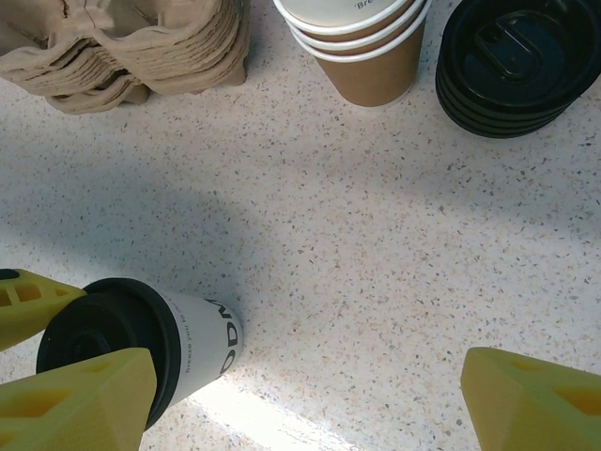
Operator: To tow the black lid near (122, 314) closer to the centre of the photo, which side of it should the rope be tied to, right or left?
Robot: right
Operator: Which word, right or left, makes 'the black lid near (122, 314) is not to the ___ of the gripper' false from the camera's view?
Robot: left
